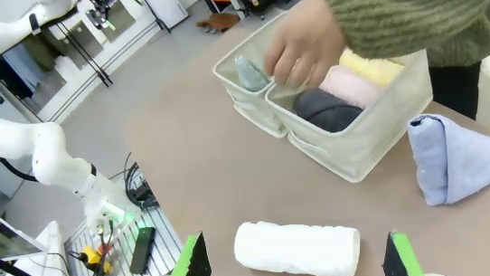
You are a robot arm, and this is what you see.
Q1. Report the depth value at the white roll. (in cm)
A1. It's about 47.5 cm away.

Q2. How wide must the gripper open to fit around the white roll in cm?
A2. That'd be about 8.0 cm.

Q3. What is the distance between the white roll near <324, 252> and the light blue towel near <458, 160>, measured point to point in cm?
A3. The distance is about 24.5 cm.

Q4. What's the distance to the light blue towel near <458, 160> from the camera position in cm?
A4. I'd estimate 44.5 cm.

